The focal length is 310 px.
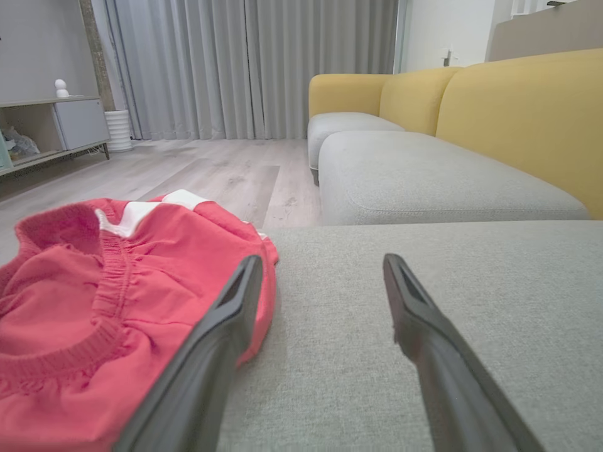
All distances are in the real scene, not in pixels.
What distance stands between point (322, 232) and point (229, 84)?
135.16 inches

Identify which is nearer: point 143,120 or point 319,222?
point 319,222

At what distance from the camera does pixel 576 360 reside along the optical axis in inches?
7.75

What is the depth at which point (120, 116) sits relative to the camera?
2.812m

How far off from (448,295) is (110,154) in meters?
3.272

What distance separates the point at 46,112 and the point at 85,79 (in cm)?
98.5

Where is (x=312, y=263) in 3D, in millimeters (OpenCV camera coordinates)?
(13, 41, 335)

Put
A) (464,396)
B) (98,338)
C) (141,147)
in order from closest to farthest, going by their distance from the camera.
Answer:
(464,396) < (98,338) < (141,147)

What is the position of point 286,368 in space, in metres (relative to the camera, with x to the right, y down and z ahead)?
(-0.010, 0.099, 0.209)

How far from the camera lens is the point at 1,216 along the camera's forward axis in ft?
5.011

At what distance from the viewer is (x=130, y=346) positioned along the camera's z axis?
184 millimetres

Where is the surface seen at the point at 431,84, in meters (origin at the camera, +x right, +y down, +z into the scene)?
(0.697, -0.762, 1.629)

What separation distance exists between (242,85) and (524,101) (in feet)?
9.933

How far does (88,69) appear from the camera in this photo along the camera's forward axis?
2875 mm

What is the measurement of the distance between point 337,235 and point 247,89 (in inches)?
134.17

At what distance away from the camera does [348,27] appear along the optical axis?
319.6cm

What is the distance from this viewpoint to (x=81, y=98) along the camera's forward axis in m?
2.290

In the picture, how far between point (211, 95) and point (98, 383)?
369.9 centimetres

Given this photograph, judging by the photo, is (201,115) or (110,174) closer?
(110,174)

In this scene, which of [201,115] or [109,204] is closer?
[109,204]

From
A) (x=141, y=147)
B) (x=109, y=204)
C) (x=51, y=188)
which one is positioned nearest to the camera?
(x=109, y=204)

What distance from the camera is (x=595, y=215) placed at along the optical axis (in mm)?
655

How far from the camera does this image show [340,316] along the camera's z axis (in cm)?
25.2
